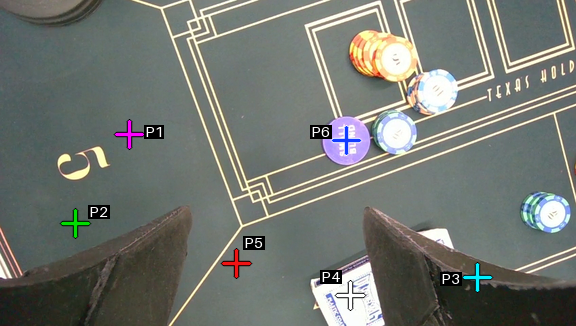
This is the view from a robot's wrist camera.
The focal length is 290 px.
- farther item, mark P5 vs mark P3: mark P5
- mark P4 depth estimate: 11.1 inches
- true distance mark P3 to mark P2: 12.9 inches
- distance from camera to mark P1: 10.7 inches
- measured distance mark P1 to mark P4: 10.3 inches
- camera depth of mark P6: 11.2 inches
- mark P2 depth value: 10.8 inches
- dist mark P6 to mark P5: 6.4 inches
